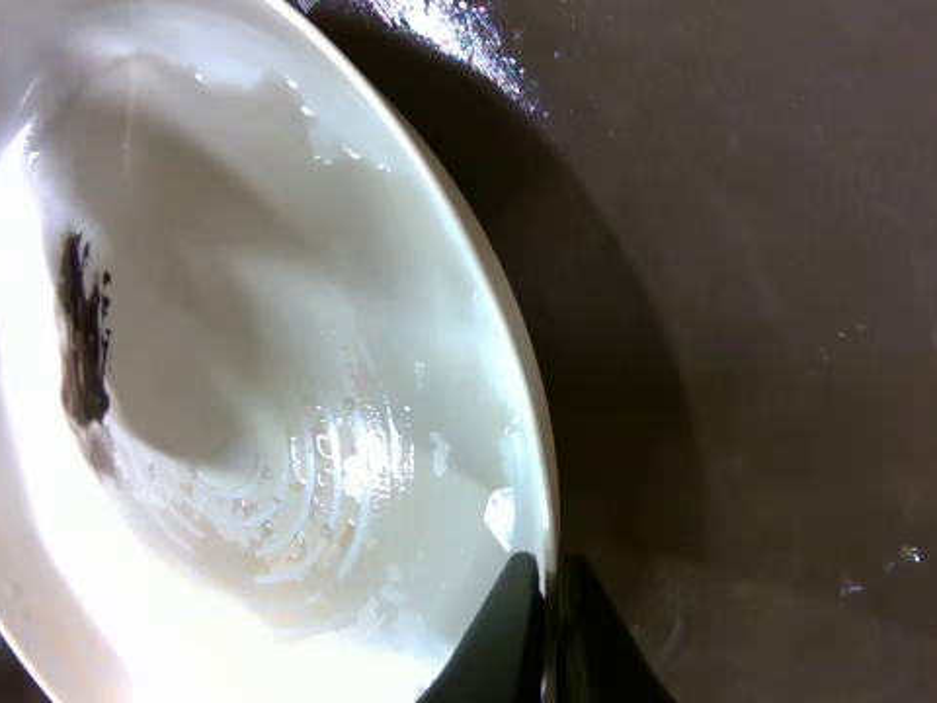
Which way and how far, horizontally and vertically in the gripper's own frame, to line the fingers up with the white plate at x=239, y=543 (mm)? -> left 68mm, then down 25mm
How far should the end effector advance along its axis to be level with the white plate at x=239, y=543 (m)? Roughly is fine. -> 0.04m
